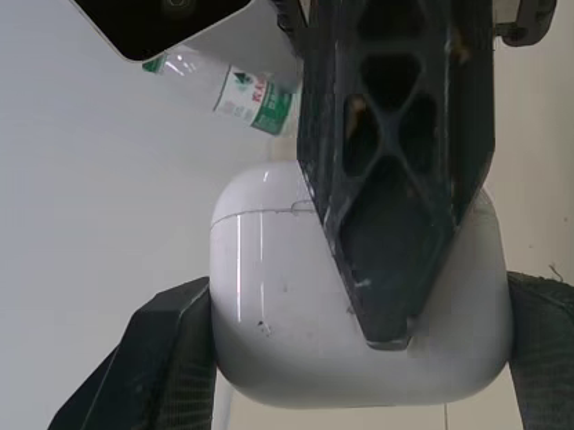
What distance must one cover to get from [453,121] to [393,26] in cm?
1.5

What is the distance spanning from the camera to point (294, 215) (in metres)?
0.088

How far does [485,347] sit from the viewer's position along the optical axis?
83 mm

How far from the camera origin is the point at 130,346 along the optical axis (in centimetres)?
7.3

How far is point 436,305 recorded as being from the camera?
0.271ft

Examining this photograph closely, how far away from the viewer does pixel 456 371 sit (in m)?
0.082

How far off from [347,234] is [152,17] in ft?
0.280

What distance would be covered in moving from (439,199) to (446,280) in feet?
0.064

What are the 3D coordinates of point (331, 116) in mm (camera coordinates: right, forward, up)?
(6, 73, 13)

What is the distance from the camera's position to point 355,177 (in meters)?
0.072

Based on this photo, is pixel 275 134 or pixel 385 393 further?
pixel 275 134

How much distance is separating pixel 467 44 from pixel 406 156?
1.7cm

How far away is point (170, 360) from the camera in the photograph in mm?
70

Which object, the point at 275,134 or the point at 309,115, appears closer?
the point at 309,115

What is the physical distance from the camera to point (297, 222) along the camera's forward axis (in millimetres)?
88

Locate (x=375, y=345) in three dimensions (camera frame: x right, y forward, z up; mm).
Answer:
(13, 79, -19)

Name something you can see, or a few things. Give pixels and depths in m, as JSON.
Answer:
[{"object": "earbud case", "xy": [265, 290], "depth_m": 0.086}]
